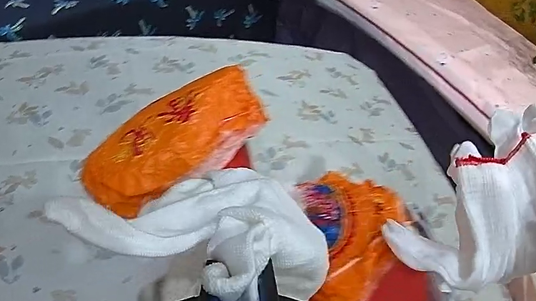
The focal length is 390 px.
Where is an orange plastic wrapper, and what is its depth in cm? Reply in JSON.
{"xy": [190, 133], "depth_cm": 25.4}
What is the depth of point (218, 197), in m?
0.128
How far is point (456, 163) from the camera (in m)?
0.169
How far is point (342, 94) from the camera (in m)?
0.438
